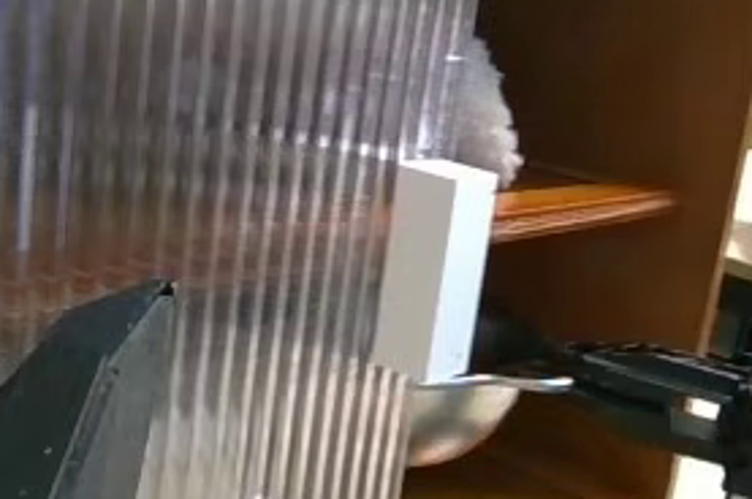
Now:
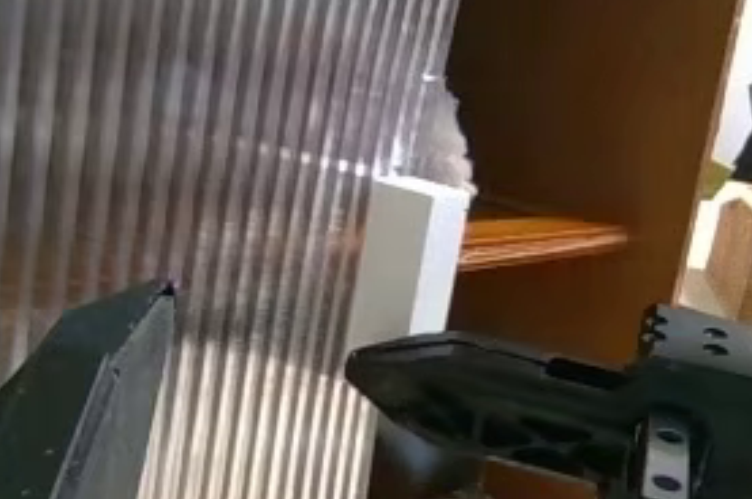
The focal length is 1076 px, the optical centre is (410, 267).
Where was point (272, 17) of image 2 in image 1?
[288, 6]
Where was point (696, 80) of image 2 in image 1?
[740, 41]
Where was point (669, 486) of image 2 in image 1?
moved
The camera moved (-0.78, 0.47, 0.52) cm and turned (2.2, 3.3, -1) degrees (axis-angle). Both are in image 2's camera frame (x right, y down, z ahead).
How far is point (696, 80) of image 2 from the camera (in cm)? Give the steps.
In image 1: (740, 41)
Lens distortion: small
Without the rotation = (740, 41) rotated by (-2.2, -3.3, 1) degrees = (675, 92)
Shift in x = 675 - 696 = -21 px
Pixels from centre = 675 - 410 = 265 px
Depth = (focal length · move right - pixels from centre · move ahead) / shift = (1076 · (-0.78) - 265 · 0.52) / (-21) = (-839.28 - 137.8) / (-21) = -977.08 / (-21) = 46.5 cm
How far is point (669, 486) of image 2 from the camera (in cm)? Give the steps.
In image 1: it moved, so can't triangulate
Depth by eye ≈ 23.0 cm
